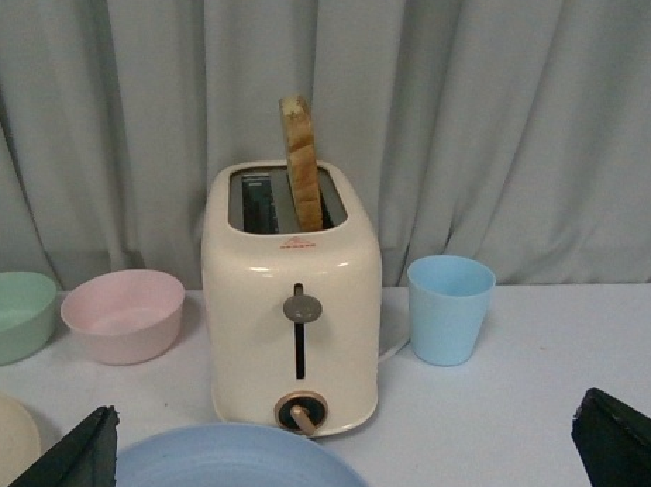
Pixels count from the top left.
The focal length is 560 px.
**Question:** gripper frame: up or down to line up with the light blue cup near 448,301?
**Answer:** down

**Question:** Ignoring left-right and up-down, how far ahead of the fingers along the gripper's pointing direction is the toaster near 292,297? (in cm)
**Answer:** 22.6

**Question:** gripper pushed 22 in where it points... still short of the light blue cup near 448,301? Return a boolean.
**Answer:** False

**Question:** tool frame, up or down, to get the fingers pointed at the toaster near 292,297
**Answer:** down

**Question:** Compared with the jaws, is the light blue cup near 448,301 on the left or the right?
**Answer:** right

